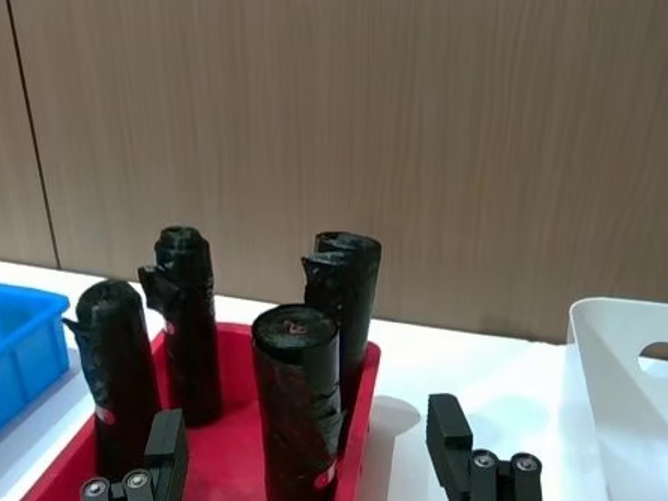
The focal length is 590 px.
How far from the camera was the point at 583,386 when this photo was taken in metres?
0.352

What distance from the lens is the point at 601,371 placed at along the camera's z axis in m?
0.457

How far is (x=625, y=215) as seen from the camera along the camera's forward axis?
0.534 meters

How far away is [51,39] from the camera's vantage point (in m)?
0.609

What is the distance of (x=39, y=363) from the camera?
0.496 m

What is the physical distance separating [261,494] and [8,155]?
52.3 cm

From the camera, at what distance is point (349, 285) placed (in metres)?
0.402

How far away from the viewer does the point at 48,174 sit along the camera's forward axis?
0.680m

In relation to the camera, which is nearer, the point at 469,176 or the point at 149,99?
the point at 469,176

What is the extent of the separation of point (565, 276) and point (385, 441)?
0.239 meters

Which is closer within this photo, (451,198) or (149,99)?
(451,198)

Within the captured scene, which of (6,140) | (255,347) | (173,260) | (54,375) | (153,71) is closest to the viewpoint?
(255,347)

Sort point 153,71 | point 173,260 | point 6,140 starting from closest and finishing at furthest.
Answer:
1. point 173,260
2. point 153,71
3. point 6,140

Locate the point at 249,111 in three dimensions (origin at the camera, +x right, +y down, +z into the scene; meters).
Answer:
(-0.085, -0.139, 0.585)

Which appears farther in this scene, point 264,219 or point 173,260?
point 264,219

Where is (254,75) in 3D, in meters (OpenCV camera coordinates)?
(-0.078, -0.171, 0.569)

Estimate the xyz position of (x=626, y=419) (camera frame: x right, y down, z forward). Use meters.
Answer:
(0.223, 0.129, 0.469)

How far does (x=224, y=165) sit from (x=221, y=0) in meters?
0.164

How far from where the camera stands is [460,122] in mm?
538

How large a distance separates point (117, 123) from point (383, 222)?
30.8 centimetres

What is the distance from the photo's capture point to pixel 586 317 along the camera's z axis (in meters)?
0.439

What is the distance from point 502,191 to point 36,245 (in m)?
0.564

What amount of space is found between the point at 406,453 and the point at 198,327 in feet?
0.607
